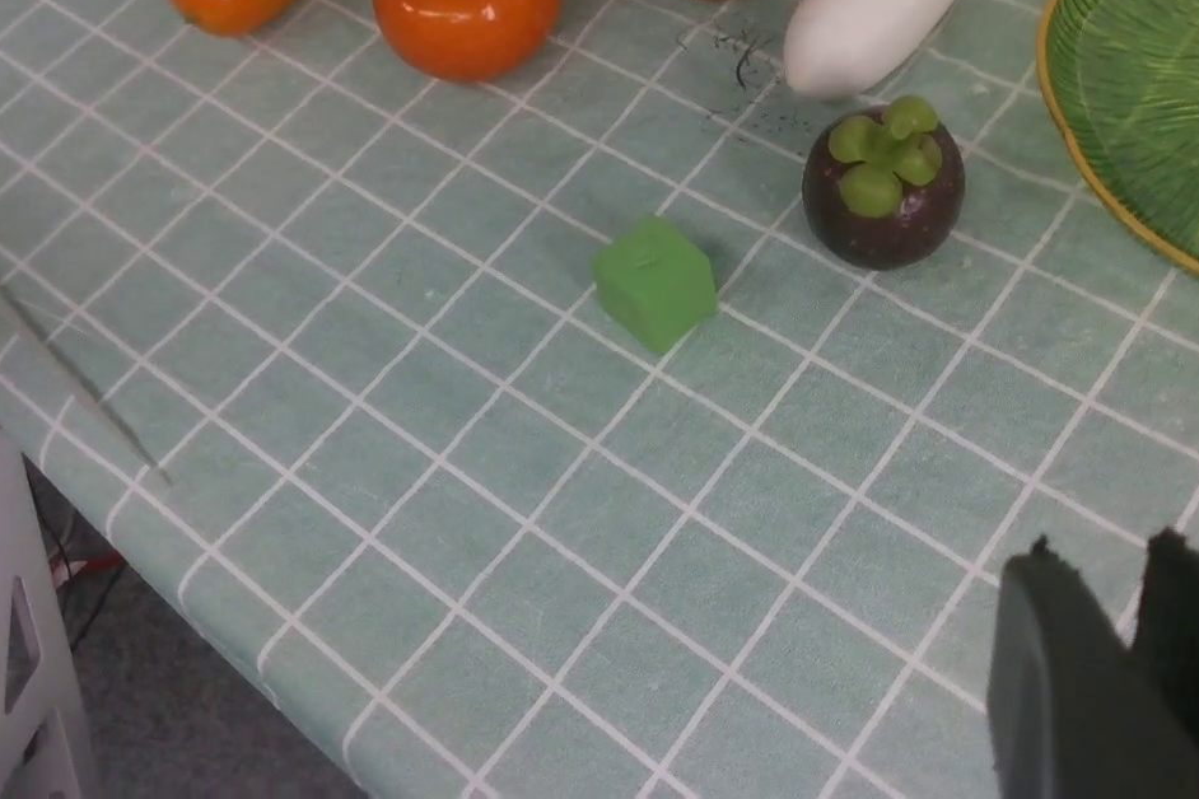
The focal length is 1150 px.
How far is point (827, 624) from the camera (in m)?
0.40
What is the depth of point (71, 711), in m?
0.57
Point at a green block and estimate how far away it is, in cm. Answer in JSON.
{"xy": [653, 269], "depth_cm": 44.7}
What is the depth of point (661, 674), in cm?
40.0
